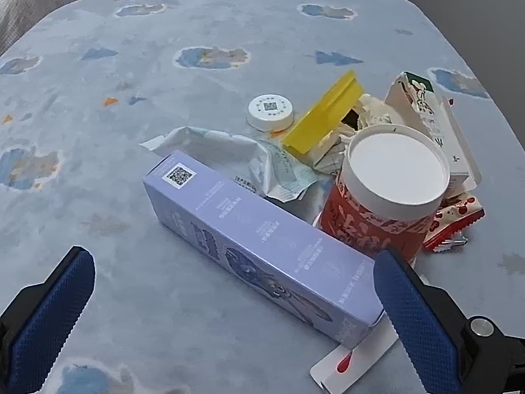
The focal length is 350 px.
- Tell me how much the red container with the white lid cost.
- Can't tell the price from the photo.
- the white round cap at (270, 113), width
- 3.8 cm.
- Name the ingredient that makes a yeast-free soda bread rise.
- Baking soda.
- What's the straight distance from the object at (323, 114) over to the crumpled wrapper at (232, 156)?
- 6.6 cm.
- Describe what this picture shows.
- Two gripper fingers reach toward a pile of packaging, including a purple box, a red tub with a white lid, and crumpled wrappers, on a pale blue patterned surface.
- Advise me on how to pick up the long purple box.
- Grip it gently across its narrow sides so the cardboard doesn't get crushed.
